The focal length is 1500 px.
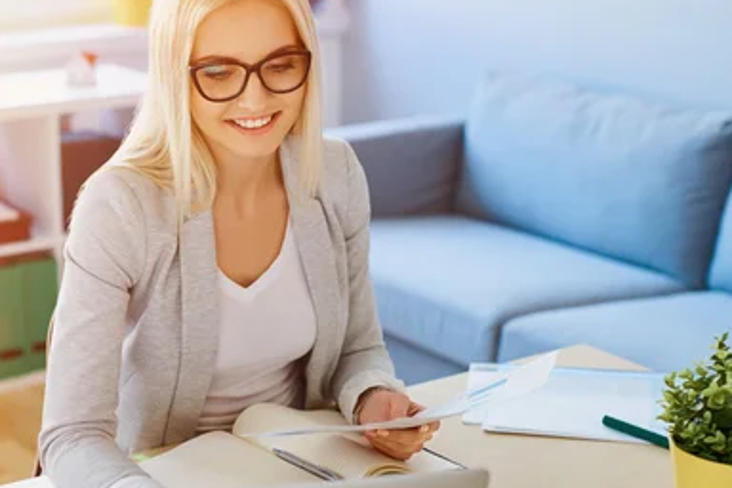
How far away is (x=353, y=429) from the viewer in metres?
1.59

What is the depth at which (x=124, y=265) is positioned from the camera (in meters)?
1.75

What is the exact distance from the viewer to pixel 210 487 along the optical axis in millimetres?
1555

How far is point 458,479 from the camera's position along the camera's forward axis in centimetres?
123

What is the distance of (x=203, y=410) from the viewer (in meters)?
1.87

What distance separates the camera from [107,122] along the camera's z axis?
4.30 meters

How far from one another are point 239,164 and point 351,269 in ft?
0.75

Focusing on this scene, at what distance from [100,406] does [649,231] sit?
2073 millimetres

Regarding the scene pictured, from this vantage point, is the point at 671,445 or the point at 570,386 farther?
the point at 570,386

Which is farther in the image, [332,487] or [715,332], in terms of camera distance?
[715,332]

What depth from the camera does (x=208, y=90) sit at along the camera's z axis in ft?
5.76

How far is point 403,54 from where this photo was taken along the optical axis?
177 inches

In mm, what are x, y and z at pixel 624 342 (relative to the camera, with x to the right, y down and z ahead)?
(512, 195, 3008)

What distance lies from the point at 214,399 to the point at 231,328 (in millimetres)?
97

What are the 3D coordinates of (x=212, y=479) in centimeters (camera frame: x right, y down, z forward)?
(-16, 25, 157)

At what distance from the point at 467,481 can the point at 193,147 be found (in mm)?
720

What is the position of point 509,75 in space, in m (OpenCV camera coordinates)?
(0.38, -0.44, 3.97)

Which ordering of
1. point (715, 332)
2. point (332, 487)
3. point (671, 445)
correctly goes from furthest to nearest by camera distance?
point (715, 332), point (671, 445), point (332, 487)

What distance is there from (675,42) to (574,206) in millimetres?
477

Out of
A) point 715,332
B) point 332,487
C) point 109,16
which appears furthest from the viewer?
point 109,16

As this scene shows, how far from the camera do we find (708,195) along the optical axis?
3422 millimetres

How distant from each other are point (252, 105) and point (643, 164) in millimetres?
1923

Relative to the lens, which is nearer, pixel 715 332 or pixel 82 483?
pixel 82 483
